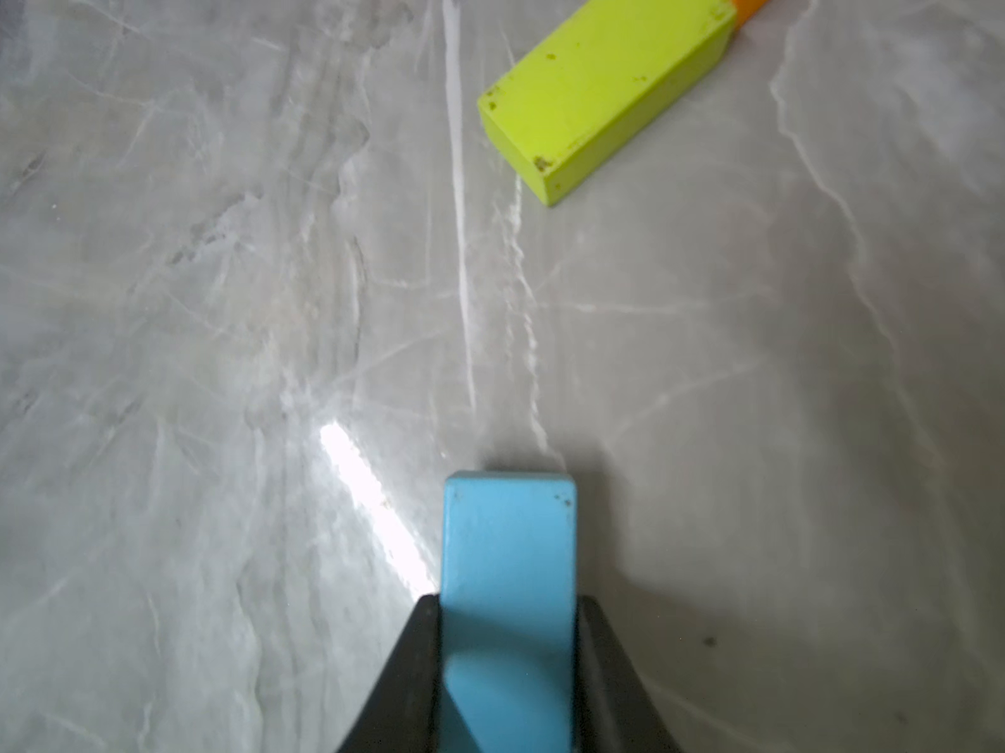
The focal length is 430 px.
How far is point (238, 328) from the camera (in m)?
0.133
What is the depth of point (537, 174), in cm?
10.8
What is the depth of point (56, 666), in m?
0.127
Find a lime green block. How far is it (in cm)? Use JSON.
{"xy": [625, 56], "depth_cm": 10.7}
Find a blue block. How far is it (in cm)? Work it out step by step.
Location: (507, 514)
Opposite edges: (442, 615), (574, 617)
Size in pixels = √((574 − 442)² + (617 − 615)²) = 132 px
Actual size ≈ 2.6 cm
Distance from the camera = focal length × actual size ÷ size in pixels = 430 × 2.6 ÷ 132 = 8.5 cm
